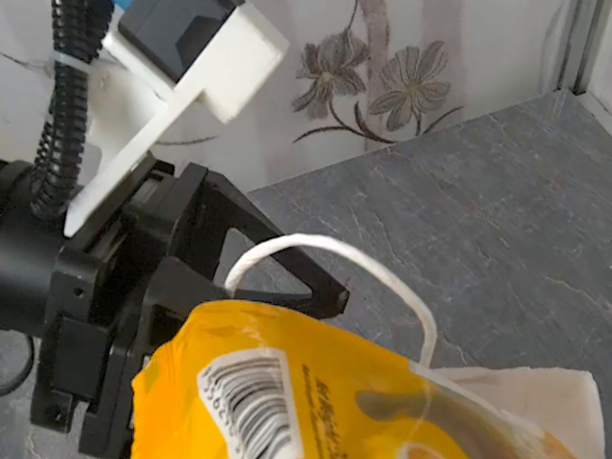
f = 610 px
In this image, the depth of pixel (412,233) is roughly 63.0 centimetres.
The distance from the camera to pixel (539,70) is 75.3 centimetres.
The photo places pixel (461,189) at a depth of 65.9 centimetres.
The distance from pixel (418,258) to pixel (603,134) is 26.2 centimetres.
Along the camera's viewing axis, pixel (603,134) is 68.6 centimetres out.
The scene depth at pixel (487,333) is 55.5 centimetres.
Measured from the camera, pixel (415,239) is 62.5 centimetres away.
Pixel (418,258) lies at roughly 61.1 centimetres from the camera.
